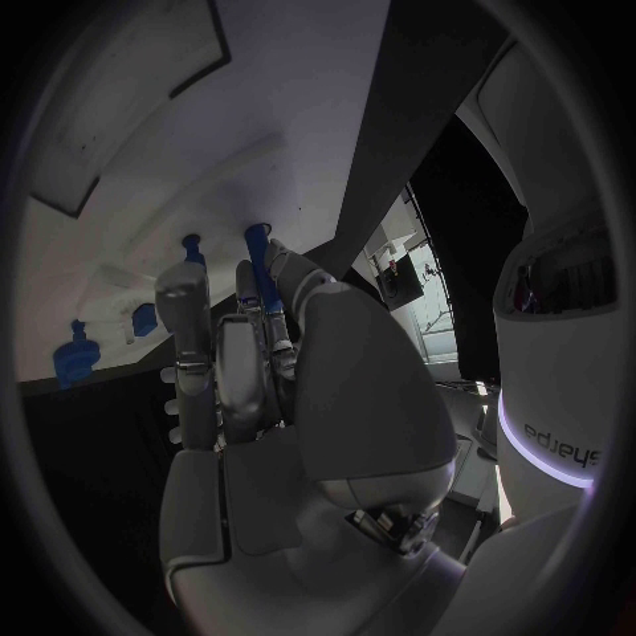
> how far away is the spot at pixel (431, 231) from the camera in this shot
Depth: 1027 mm.
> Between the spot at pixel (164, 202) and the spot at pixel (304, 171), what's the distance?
Approximately 84 mm.
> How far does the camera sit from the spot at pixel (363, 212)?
The depth is 213 mm.
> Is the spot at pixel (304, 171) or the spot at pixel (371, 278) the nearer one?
I'd say the spot at pixel (304, 171).
